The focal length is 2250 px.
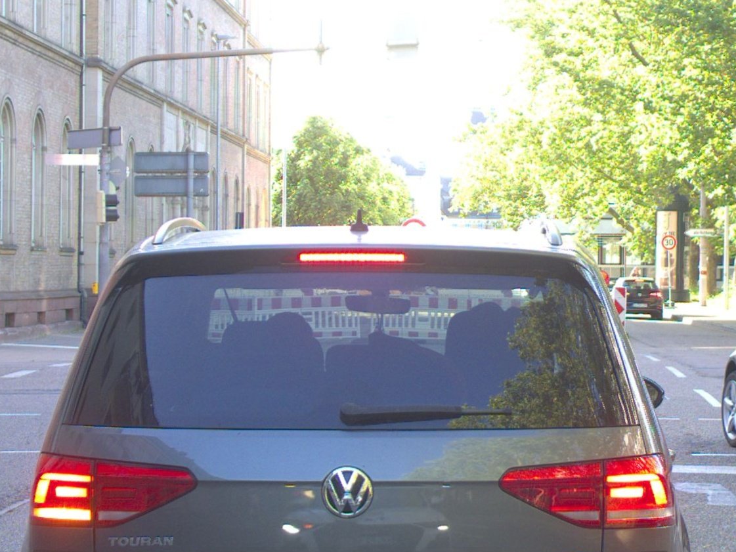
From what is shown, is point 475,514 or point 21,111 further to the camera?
point 21,111

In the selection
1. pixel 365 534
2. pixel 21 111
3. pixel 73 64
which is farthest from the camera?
pixel 73 64

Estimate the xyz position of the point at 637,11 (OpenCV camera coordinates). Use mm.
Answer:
(7805, -7619, 64992)

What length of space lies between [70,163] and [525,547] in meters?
37.1

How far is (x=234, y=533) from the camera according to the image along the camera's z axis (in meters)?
5.31

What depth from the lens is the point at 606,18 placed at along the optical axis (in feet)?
219

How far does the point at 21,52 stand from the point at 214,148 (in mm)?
24906

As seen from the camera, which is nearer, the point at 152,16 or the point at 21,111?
the point at 21,111

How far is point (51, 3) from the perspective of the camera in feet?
147

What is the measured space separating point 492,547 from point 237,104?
223ft

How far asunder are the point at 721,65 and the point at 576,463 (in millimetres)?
54441

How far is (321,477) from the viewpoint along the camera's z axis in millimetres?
5368

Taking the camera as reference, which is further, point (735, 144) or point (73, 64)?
point (735, 144)

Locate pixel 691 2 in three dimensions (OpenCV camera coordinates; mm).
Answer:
(8556, -7178, 59257)

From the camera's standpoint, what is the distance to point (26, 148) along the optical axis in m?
43.7

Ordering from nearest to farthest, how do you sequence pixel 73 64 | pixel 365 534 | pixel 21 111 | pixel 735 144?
1. pixel 365 534
2. pixel 21 111
3. pixel 73 64
4. pixel 735 144

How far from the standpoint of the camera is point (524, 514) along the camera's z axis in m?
5.32

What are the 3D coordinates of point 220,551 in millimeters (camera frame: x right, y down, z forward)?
(-347, 645, 5330)

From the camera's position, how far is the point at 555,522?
210 inches

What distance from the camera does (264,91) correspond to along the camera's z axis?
80014 mm

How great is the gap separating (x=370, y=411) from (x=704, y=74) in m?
56.0

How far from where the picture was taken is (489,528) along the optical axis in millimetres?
5297

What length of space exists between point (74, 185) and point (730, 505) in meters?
34.4
